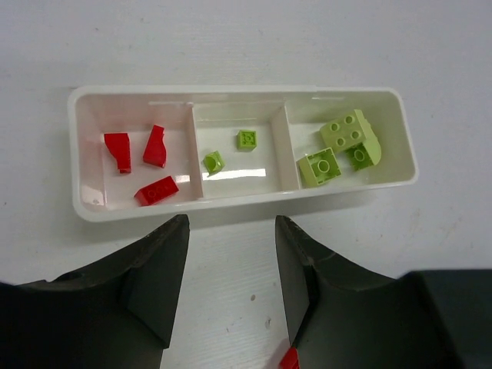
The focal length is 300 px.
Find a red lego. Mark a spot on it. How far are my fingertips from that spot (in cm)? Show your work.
Where the fingertips would meet: pixel (236, 221), depth ≈ 14.9 cm
Red lego: pixel (159, 190), depth ≈ 25.8 cm
Forward = object depth − fingertip depth = 25.8 − 14.9 = 10.9 cm
Right of the fingertips ≈ -7.0 cm
Down from the fingertips ≈ -1.5 cm
Distance = √(forward² + right² + down²) = √(10.9² + (-7.0)² + (-1.5)²) = 13.0 cm
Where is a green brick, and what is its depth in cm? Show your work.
Location: (318, 167)
Opposite edges: (313, 154), (324, 182)
Size in pixels = √((324 − 313)² + (182 − 154)²) = 30 px
True size ≈ 3.1 cm
Depth = focal length × true size ÷ size in pixels = 300 × 3.1 ÷ 30 = 31.0 cm
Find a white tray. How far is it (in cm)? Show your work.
Location: (202, 118)
Opposite edges: (72, 155), (409, 137)
Size in pixels = √((409 − 72)² + (155 − 137)²) = 337 px
True size ≈ 29.4 cm
Depth = focal length × true size ÷ size in pixels = 300 × 29.4 ÷ 337 = 26.2 cm
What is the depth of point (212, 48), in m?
0.32
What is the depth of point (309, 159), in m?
0.31
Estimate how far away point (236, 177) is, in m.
0.29
